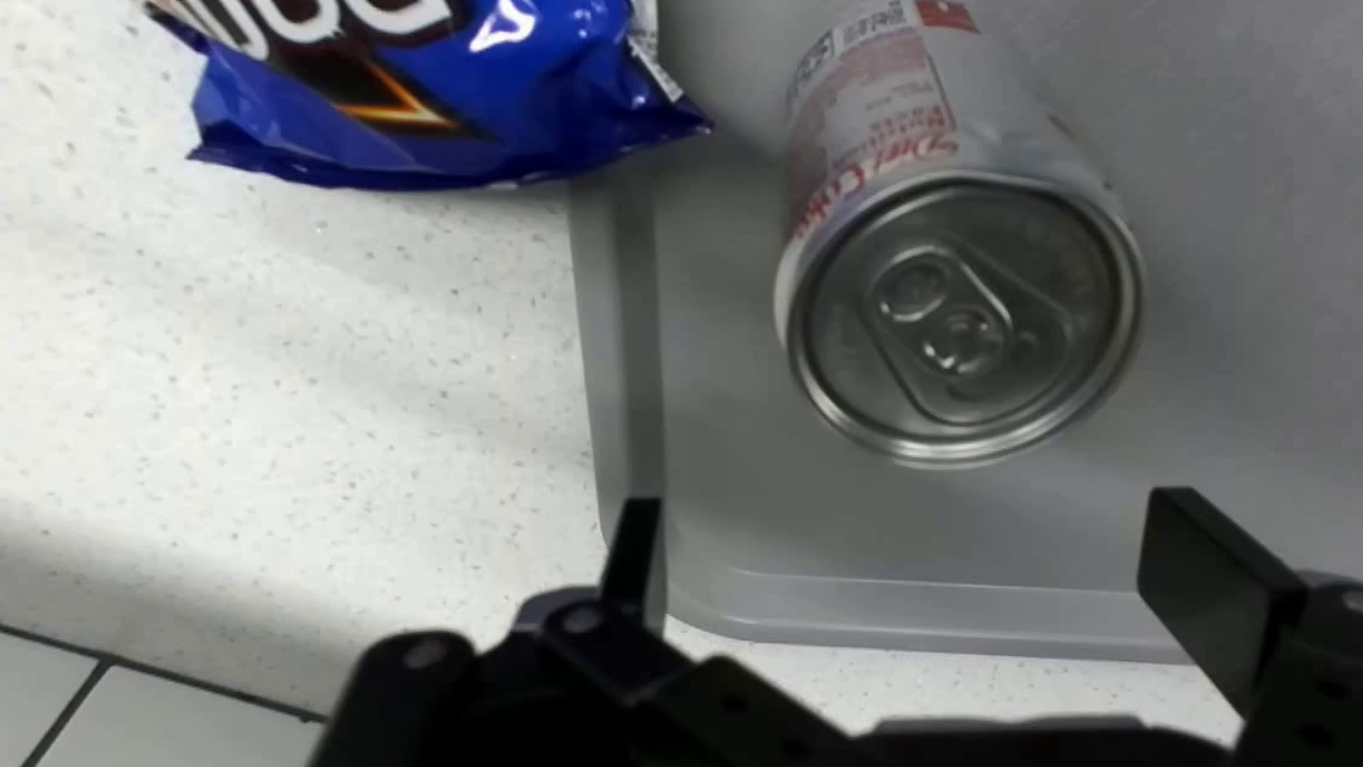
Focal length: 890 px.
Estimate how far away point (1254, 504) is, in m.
0.290
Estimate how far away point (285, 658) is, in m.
0.367
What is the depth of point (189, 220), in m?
0.250
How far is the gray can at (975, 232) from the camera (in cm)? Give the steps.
Physical size: about 4.9 cm
Opposite edges: (789, 232), (1127, 232)
Size in pixels = 1127 - 789 = 338 px
Distance = focal length * physical size / size in pixels = 890 * 4.9 / 338 = 12.9 cm
